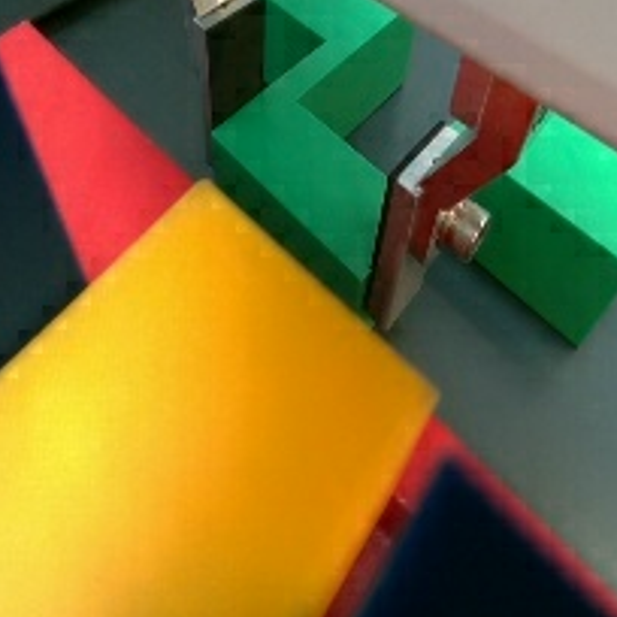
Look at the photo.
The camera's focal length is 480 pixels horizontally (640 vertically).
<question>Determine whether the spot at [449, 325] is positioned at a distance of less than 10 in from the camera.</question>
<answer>Yes</answer>
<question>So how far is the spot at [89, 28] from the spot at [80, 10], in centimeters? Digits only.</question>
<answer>1.4</answer>
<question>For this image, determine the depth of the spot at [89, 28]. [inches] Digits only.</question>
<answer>8.6</answer>
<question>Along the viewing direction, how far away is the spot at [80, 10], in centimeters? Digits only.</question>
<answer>22.6</answer>
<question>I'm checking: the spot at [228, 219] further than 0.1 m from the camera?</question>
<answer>No</answer>
